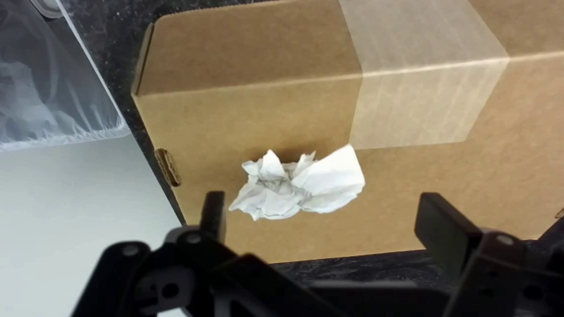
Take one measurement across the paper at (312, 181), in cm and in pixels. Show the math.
True size ≈ 7.0 cm
Opposite edges: (243, 186), (364, 178)
Size in pixels = √((364 - 243)² + (186 - 178)²) = 121 px
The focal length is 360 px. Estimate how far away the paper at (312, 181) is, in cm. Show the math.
Depth = focal length · true size / size in pixels = 360 · 7.0 / 121 = 20.8 cm
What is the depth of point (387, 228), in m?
0.304
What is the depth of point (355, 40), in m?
0.201
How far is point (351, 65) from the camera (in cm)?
18.8
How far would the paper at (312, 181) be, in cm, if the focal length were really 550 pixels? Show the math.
Depth = focal length · true size / size in pixels = 550 · 7.0 / 121 = 31.8 cm
